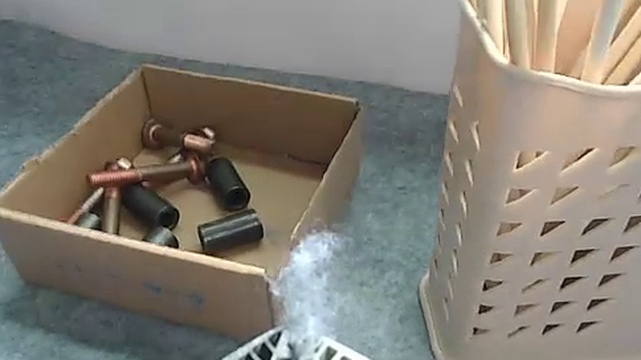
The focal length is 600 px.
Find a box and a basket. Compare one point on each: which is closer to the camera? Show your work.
Box: pixel (109, 265), depth ≈ 29.0 cm
Basket: pixel (597, 246), depth ≈ 22.3 cm
Depths: 22.3 < 29.0
Closer: basket
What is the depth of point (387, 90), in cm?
47.2
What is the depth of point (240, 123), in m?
0.399
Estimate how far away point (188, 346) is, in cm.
29.7
